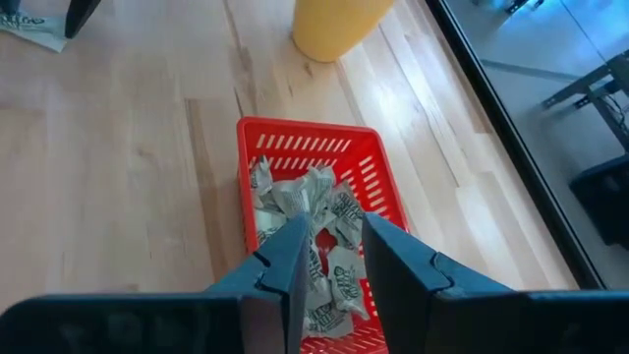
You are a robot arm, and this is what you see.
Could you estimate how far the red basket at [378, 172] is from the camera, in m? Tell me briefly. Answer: Somewhere near 0.24 metres.
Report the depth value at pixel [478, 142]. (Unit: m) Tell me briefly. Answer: Looks like 0.41 metres.
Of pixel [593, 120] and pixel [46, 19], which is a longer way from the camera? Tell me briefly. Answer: Pixel [593, 120] lies farther out.
